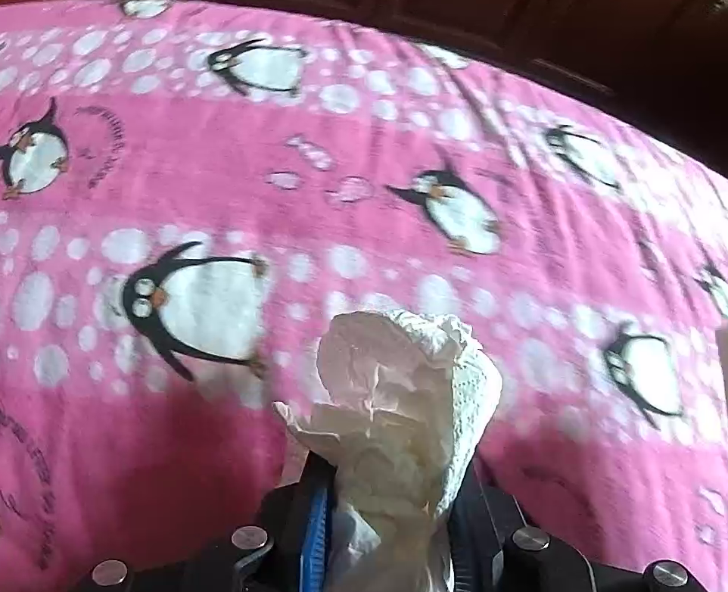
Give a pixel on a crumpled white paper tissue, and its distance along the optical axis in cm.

(410, 392), 10.7 cm

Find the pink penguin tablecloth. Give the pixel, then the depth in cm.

(92, 210), 15.8 cm

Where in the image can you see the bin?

I can't find the bin in this picture.

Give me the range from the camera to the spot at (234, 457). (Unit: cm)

13.1 cm.

